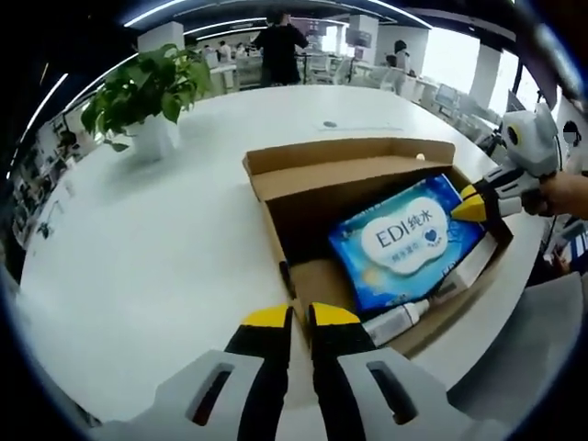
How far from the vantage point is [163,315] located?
0.170 m

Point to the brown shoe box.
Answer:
(276, 188)

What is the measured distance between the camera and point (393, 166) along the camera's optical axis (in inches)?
9.51

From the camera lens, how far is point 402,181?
0.701 feet

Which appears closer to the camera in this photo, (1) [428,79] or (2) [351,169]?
(2) [351,169]

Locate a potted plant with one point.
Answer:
(147, 92)

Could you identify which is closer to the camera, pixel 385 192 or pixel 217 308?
pixel 217 308

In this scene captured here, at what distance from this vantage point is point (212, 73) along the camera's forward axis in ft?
6.598

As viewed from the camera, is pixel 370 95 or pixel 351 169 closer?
pixel 351 169

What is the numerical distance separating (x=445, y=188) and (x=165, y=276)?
380mm

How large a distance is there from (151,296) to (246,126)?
46.8cm

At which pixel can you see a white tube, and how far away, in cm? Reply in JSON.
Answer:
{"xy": [395, 322], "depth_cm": 15.1}

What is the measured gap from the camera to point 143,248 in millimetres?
228

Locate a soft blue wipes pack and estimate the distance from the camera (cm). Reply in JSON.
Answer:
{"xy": [404, 241], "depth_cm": 18.3}

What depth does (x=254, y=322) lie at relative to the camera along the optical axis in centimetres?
7.9

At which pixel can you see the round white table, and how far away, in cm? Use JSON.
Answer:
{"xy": [138, 266], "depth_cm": 20.8}

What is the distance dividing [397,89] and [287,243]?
11.934 feet

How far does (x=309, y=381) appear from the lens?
139 millimetres

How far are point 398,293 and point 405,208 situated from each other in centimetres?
9.6

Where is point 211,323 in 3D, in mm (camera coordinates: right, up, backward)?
(-98, -115, -173)

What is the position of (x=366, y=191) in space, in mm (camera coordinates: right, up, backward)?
(71, 30, -204)

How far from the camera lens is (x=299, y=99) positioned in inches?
25.77
